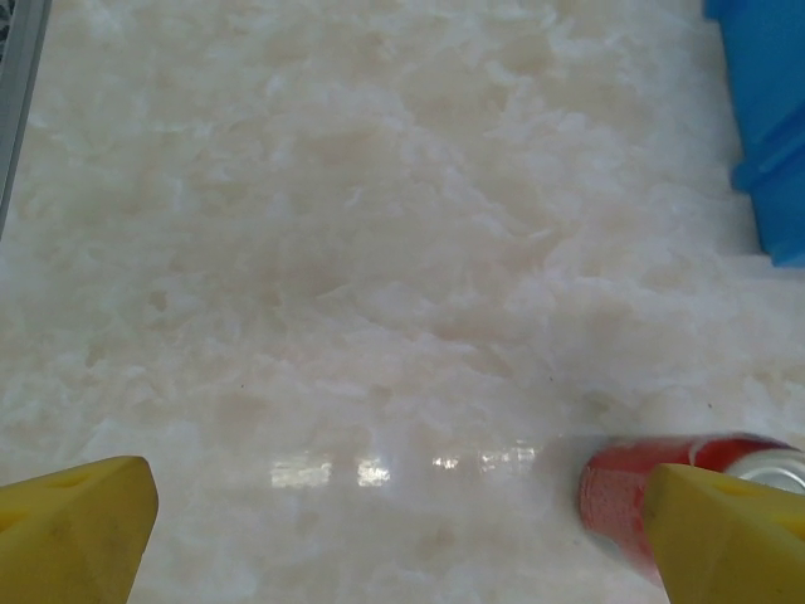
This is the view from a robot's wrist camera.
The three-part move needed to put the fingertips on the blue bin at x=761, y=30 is 22.3 centimetres right, 9.2 centimetres up and 27.8 centimetres forward.
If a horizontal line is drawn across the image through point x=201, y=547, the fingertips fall above it.
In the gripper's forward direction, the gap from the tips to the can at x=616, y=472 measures 9.3 centimetres.
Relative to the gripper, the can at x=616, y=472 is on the right.
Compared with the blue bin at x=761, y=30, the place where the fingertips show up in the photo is lower.
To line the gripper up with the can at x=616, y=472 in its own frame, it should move 9.6 centimetres right and 8.8 centimetres down.
